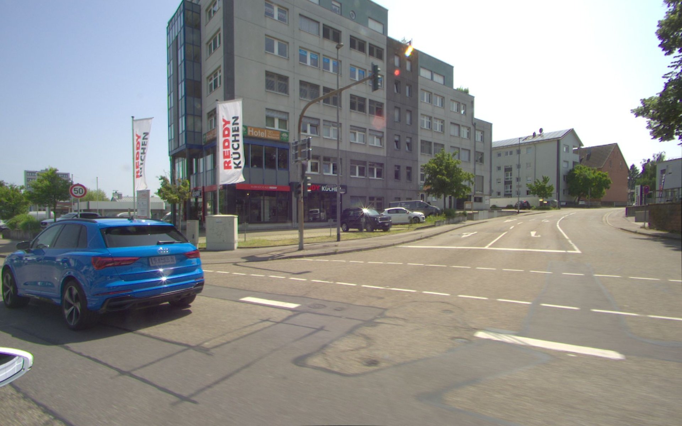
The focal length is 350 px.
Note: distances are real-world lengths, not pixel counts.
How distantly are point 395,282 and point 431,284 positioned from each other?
873mm

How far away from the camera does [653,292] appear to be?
7171 mm

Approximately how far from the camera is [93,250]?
16.3 ft

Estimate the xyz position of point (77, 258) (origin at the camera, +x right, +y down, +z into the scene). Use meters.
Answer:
(-3.79, 0.54, 5.02)

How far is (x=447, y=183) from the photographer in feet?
113

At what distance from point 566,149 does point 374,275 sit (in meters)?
75.0

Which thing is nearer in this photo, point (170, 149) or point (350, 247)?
point (350, 247)

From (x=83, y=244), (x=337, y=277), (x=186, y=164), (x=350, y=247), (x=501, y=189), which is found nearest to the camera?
(x=83, y=244)

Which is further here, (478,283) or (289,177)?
(289,177)

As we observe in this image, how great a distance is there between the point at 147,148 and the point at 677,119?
30367 mm

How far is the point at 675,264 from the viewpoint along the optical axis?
10813 mm

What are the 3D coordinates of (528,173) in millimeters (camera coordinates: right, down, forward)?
(38150, -9075, 71116)

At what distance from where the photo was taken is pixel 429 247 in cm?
1655

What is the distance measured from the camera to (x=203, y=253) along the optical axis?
5.49 meters

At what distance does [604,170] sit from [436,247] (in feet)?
268

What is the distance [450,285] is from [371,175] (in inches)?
1191

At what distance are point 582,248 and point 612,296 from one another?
9.27 meters

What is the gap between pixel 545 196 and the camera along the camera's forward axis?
5777 cm

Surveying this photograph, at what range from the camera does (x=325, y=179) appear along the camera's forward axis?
3362 centimetres

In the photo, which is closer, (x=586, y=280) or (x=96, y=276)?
(x=96, y=276)

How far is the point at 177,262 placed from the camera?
5.11 m

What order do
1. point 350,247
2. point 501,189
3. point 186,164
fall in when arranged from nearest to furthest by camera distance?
point 350,247 < point 186,164 < point 501,189

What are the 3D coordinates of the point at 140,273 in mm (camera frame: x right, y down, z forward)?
(-2675, 694, 4652)
